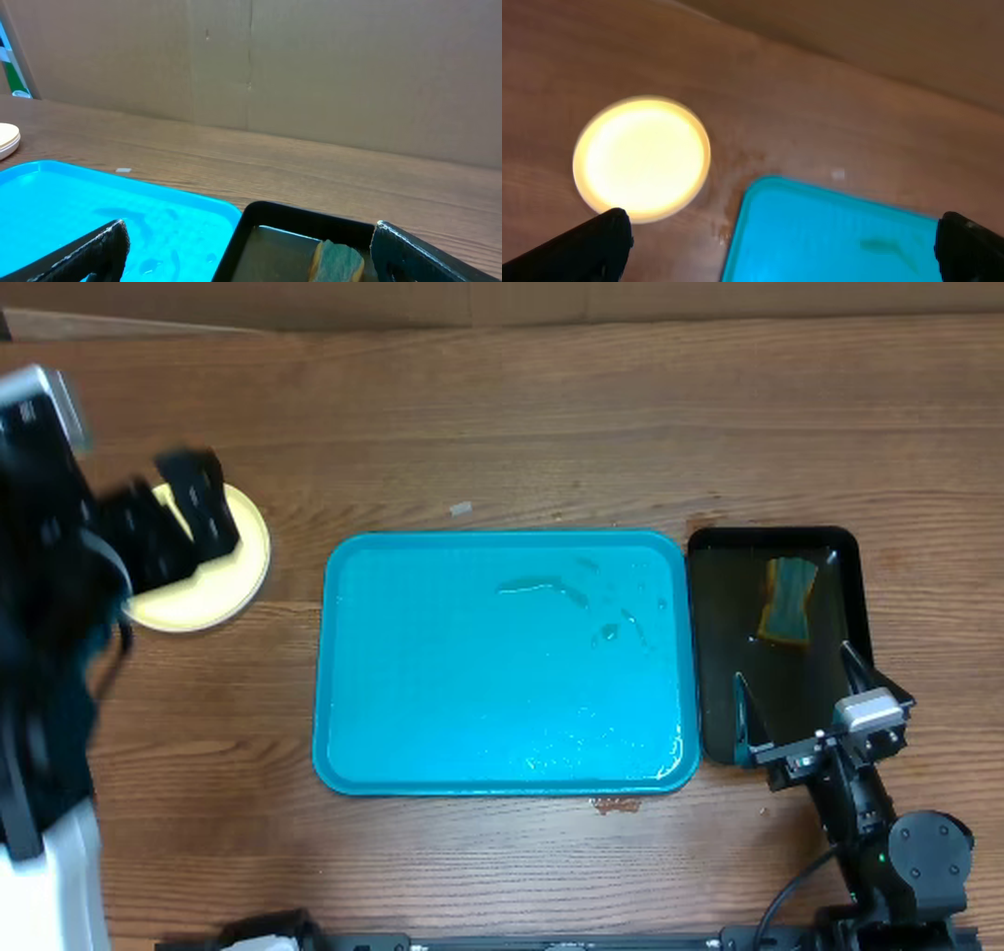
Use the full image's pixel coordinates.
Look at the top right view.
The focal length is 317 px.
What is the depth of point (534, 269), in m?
0.06
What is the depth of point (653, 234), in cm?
43.8
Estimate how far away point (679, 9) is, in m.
0.64
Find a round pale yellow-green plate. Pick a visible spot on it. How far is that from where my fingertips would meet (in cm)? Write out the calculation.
Where the fingertips would meet: pixel (781, 225), depth ≈ 9.5 cm
Round pale yellow-green plate: pixel (641, 160), depth ≈ 47.2 cm
Forward = object depth - fingertip depth = 47.2 - 9.5 = 37.7 cm
Right of the fingertips ≈ -21.3 cm
Down from the fingertips ≈ 3.7 cm
Straight-line distance = sqrt(forward^2 + right^2 + down^2) = sqrt(37.7^2 + (-21.3)^2 + 3.7^2) = 43.5 cm
